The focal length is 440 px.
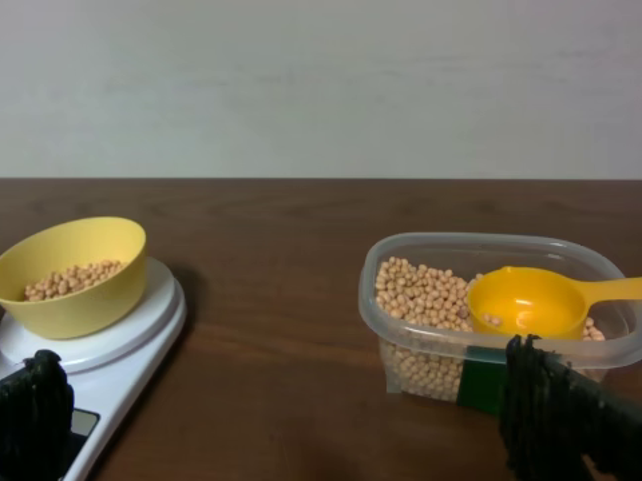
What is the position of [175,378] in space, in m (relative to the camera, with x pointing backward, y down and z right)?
(-0.320, 0.105, -0.110)

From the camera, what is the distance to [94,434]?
25.6cm

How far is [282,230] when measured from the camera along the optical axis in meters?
0.499

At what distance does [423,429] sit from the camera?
27.7cm

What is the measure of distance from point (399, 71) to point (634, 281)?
0.378m

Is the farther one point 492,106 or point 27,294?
point 492,106

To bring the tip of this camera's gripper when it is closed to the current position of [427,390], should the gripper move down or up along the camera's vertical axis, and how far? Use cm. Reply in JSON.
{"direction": "down", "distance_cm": 6.4}

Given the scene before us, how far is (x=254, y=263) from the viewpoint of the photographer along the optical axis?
445 mm

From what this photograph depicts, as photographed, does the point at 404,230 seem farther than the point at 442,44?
No

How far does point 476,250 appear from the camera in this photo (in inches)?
13.11

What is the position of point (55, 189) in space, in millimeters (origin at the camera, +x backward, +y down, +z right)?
(-662, -84, -431)

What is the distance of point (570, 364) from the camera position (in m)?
0.239

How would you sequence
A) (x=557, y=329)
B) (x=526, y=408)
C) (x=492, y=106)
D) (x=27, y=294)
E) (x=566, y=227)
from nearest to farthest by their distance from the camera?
(x=526, y=408), (x=557, y=329), (x=27, y=294), (x=566, y=227), (x=492, y=106)

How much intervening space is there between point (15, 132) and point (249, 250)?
1.644 ft

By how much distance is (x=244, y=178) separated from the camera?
64.5 centimetres

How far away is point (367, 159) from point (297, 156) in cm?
9.8

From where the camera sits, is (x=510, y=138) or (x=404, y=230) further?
(x=510, y=138)

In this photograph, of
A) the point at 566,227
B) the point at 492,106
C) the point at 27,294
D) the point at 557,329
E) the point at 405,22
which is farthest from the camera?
the point at 492,106

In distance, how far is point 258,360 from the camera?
0.332 metres

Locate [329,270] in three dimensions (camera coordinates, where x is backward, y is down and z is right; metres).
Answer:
(-0.428, 0.029, 0.007)

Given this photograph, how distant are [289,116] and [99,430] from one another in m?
0.454

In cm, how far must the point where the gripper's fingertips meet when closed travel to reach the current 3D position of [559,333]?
22.0

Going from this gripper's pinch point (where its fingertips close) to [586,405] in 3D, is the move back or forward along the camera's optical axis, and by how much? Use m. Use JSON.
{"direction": "back", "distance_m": 0.020}

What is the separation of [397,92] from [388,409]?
1.339 ft

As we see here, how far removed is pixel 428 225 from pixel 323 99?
0.733ft

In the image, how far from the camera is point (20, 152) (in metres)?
0.680

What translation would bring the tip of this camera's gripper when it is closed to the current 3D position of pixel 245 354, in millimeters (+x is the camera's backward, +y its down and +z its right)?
(-242, 55, -50)
